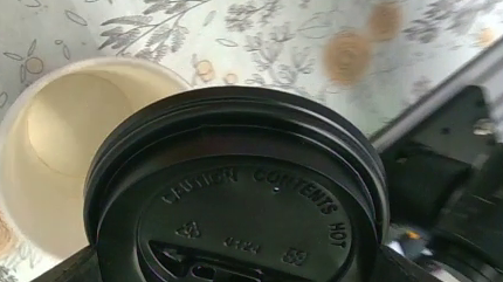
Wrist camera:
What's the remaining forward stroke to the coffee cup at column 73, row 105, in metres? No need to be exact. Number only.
0.14

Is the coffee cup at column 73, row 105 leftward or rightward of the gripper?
left

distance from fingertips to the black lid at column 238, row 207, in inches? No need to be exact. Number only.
1

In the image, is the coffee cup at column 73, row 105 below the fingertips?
no

